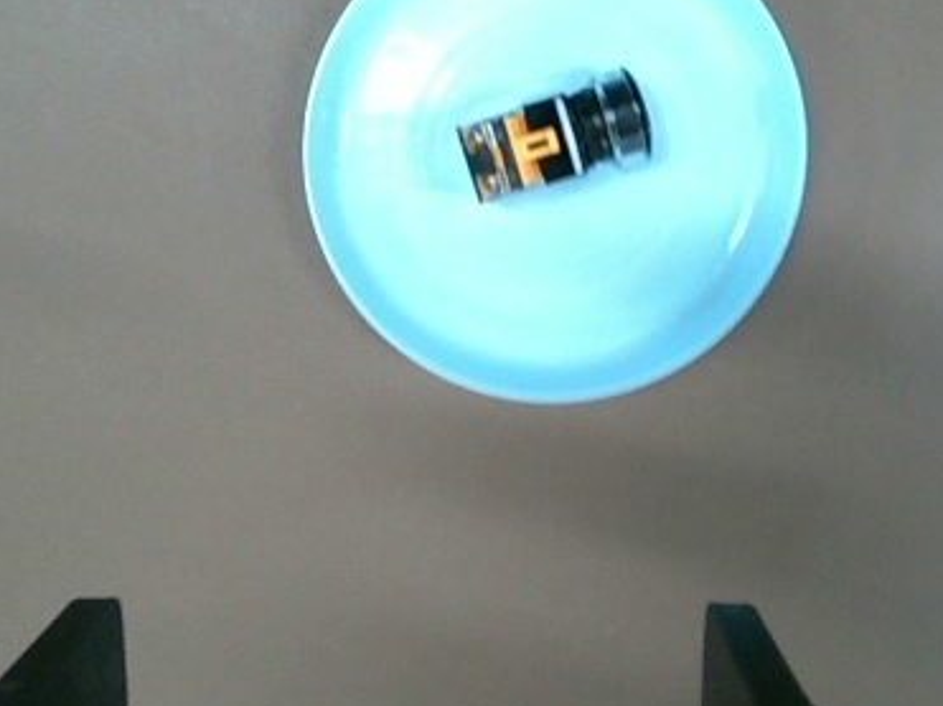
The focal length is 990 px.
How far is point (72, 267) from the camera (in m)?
0.391
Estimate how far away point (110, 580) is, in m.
0.409
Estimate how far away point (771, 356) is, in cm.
39.1
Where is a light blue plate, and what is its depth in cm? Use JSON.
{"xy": [578, 288], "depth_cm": 38.4}
